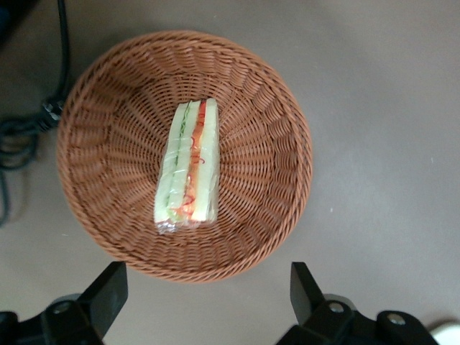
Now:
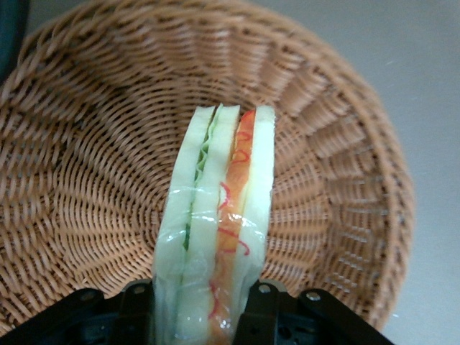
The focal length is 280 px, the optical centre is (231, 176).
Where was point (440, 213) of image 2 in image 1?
[347, 138]
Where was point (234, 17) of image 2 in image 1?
[192, 41]
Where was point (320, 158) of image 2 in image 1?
[261, 112]
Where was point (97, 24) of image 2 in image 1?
[122, 56]
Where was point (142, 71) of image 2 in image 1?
[148, 76]
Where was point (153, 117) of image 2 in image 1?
[158, 102]
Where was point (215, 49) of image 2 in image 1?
[186, 58]
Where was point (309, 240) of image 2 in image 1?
[262, 164]
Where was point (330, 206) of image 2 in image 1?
[272, 141]
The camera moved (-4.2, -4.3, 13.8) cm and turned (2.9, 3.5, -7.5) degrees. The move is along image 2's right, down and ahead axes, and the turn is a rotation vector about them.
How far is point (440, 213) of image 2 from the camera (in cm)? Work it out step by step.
Same point in image 1: (347, 138)
Lens distortion: small
Without the rotation = (347, 138) rotated by (-2.9, -3.5, 7.5) degrees = (330, 167)
Shift in x = 330 - 440 = -110 px
Pixels from centre = 330 - 231 = 99 px
Depth = (focal length * move right - pixels from centre * move ahead) / shift = (280 * (-4.2) - 99 * 13.8) / (-110) = (-1176 - 1366.2) / (-110) = -2542.2 / (-110) = 23.1 cm
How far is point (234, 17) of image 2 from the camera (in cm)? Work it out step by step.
Same point in image 1: (192, 41)
Lens distortion: small
Without the rotation = (192, 41) rotated by (-2.9, -3.5, 7.5) degrees = (192, 52)
Shift in x = 192 - 234 = -42 px
Pixels from centre = 192 - 231 = -39 px
Depth = (focal length * move right - pixels from centre * move ahead) / shift = (280 * (-4.2) - (-39) * 13.8) / (-42) = (-1176 - (-538.2)) / (-42) = -637.8 / (-42) = 15.2 cm
